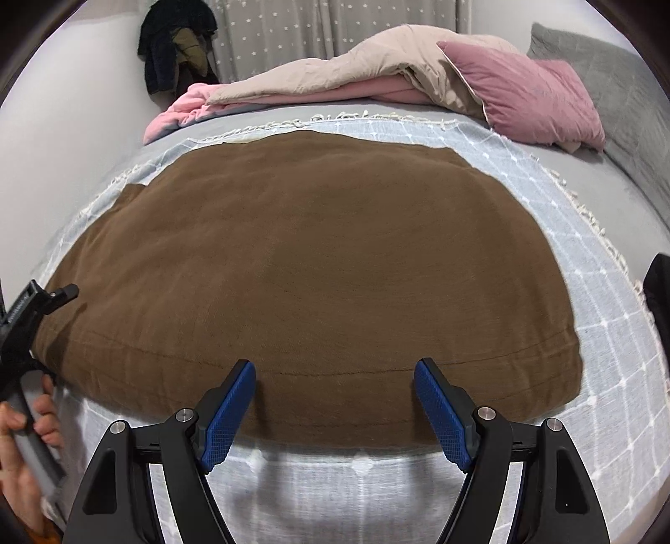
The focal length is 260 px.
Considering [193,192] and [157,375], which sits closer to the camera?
[157,375]

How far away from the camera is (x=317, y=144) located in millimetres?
281

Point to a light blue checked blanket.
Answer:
(619, 334)

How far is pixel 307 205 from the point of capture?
214 millimetres

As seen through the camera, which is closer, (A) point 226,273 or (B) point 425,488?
(B) point 425,488

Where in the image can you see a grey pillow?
(607,58)

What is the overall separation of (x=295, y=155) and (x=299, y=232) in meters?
0.141

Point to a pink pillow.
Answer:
(527, 96)

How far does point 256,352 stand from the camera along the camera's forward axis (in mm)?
143

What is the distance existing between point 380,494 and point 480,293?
6.07 inches

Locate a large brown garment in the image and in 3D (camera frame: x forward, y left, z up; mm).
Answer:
(318, 260), at (180, 13, 23)

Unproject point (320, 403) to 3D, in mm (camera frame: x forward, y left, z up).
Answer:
(130, 9, -60)

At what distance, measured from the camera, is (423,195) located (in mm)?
213

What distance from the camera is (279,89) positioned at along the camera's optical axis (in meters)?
0.573

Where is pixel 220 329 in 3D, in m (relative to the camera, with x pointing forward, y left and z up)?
(0.150, 0.074, -0.023)

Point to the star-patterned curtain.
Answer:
(318,29)

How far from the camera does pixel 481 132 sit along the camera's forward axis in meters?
0.401

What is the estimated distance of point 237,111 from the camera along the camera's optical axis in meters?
0.638

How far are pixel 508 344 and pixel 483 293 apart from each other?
4.0 centimetres

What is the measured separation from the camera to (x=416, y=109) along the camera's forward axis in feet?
1.815

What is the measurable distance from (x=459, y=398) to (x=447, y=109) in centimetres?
81.3
